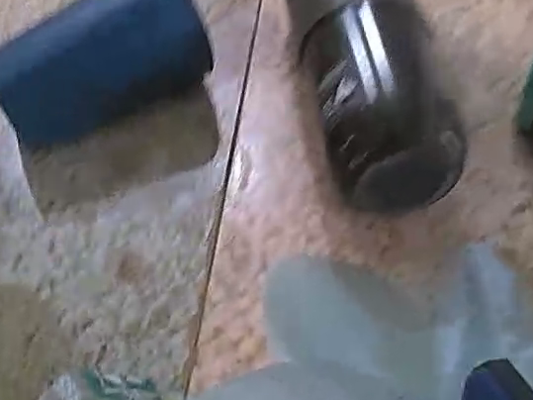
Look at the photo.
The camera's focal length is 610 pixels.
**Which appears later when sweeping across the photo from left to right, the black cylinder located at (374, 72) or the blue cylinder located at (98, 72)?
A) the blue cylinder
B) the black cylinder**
B

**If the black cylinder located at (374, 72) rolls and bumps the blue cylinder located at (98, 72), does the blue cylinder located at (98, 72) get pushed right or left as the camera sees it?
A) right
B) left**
B

